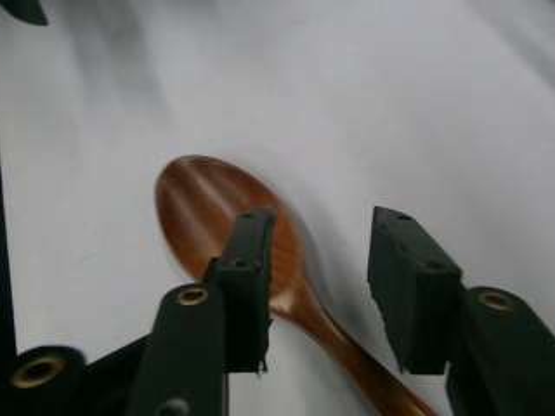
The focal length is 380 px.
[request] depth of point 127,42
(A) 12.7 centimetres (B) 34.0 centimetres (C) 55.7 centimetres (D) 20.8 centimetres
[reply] (D) 20.8 centimetres
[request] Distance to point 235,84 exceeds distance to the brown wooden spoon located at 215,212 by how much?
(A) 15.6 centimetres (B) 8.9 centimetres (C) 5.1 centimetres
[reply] (C) 5.1 centimetres
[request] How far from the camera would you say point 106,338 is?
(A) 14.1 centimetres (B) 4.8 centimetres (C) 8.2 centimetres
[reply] (A) 14.1 centimetres
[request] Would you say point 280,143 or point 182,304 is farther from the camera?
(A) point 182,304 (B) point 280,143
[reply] (B) point 280,143
